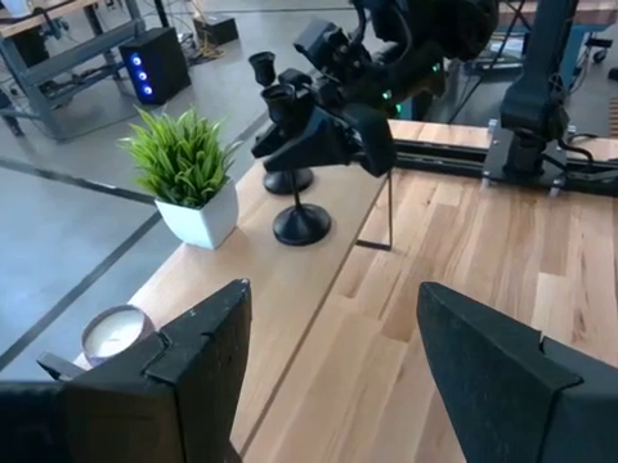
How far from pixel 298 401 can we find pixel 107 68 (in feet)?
12.540

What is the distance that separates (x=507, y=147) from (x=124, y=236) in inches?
79.09

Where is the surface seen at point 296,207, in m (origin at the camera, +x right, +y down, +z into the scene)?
(-0.015, -0.028, 0.498)

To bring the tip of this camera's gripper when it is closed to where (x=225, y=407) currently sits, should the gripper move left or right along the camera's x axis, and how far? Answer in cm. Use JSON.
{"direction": "left", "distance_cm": 2.4}

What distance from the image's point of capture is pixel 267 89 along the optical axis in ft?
1.436

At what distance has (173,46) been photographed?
351.0 centimetres

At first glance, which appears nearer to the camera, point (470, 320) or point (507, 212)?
point (470, 320)

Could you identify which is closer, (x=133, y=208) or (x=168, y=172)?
(x=168, y=172)

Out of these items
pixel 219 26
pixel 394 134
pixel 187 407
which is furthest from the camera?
pixel 219 26

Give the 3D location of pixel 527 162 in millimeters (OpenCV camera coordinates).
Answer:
(367, -116, 709)

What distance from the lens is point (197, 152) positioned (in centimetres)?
42.3

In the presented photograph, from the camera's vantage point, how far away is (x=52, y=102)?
3159mm

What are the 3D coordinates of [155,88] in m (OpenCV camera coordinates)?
(-1.301, -1.212, 3.481)

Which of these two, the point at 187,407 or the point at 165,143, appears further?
the point at 165,143

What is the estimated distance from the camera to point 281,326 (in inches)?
15.48

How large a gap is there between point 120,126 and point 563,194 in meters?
3.314

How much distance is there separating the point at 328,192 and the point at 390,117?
0.143 metres

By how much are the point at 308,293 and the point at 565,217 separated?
0.481m

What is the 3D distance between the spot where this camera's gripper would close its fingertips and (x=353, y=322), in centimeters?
47.1

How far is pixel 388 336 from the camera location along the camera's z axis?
0.543 metres

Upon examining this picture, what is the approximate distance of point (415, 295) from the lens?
58.7cm

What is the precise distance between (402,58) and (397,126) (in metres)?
0.575

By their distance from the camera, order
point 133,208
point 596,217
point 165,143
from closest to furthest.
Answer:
1. point 165,143
2. point 596,217
3. point 133,208

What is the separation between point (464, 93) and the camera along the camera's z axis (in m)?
2.704

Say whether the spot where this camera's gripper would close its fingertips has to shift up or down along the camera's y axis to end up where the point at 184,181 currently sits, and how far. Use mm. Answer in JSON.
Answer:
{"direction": "up", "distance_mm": 70}

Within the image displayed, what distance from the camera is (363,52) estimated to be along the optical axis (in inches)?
15.17

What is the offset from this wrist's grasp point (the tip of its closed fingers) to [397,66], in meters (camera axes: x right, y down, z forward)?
(0.076, -0.177, 0.288)
